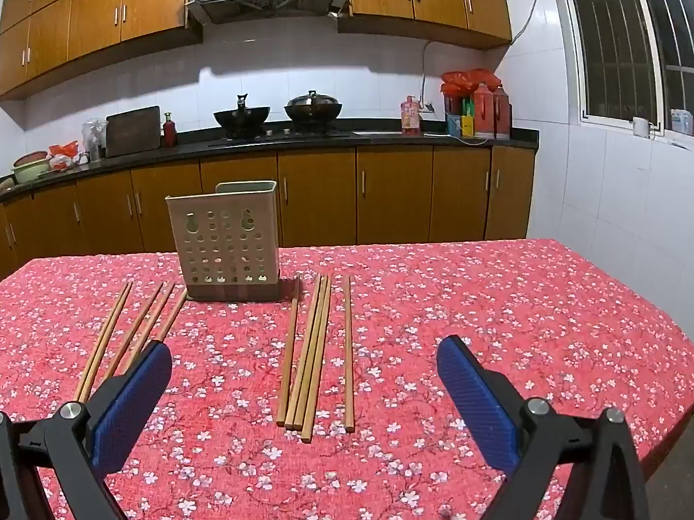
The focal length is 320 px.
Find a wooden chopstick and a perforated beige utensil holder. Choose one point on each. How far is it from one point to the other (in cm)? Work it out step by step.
Wooden chopstick: pixel (295, 299), depth ≈ 40.2 cm
Perforated beige utensil holder: pixel (223, 232), depth ≈ 37.6 cm
Difference across the image ≈ 12.1 cm
Depth difference = 40.2 - 37.6 = 2.6 cm
Straight-line distance = √(difference across the image² + depth difference²) = √(12.1² + 2.6²) = 12.4 cm
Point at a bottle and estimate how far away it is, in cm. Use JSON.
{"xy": [410, 110], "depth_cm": 186.9}
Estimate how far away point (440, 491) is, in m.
0.16
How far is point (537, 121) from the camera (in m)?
1.46
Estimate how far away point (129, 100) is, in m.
1.79
